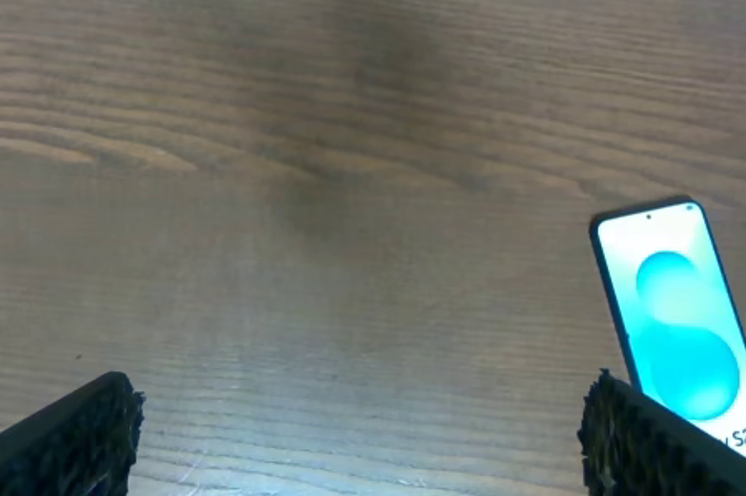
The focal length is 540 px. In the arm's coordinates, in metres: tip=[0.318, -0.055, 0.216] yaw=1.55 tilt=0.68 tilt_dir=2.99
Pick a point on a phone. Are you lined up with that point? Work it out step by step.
Phone: at (688, 360)
Where the gripper would land if lowered straight down: (324, 356)
Error right in the picture ≈ 0.216 m
Error up in the picture ≈ -0.002 m
Picture right, in the arm's axes = (cos(yaw), sin(yaw)) = (cos(1.55), sin(1.55)) = (0.021, 1.000)
Picture up, in the arm's axes = (-sin(yaw), cos(yaw)) = (-1.000, 0.021)
Move = error right * picture right + error up * picture up = 0.216 * (0.021, 1.000) + (-0.002) * (-1.000, 0.021) = (0.007, 0.216) m
Goal = tip + move = (0.318, -0.055) + (0.007, 0.216) = (0.325, 0.161) m
Length of the move = sqrt(0.007^2 + 0.216^2) = 0.216 m
Lined up (within 0.02 m)? 0.216 >= 0.02, so no
